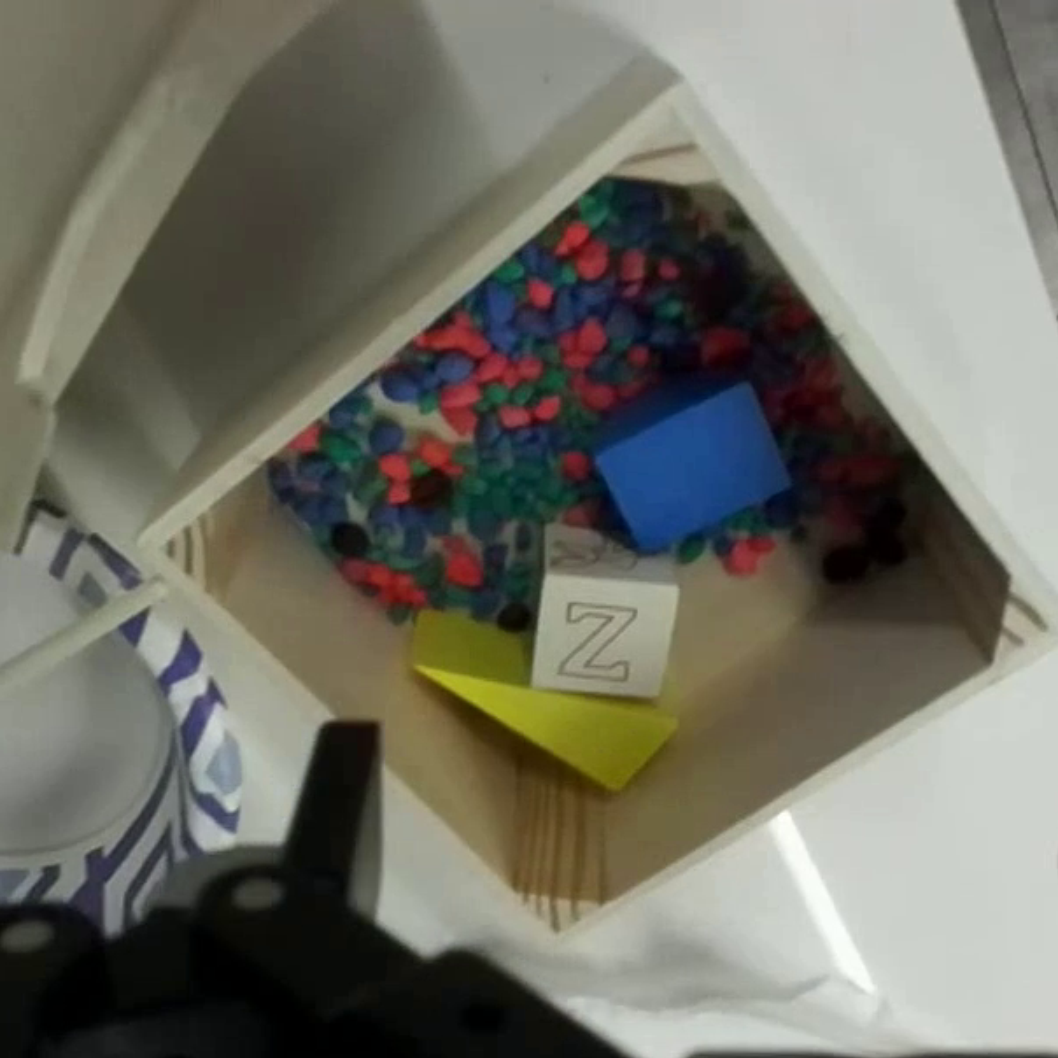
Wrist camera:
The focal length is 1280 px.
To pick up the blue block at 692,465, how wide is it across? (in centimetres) 4 cm.
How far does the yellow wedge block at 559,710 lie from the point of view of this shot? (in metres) 0.30 m.
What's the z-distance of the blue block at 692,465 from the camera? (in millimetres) 276 mm.
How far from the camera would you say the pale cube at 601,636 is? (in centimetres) 29 cm.
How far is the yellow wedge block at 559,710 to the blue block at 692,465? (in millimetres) 65 mm.
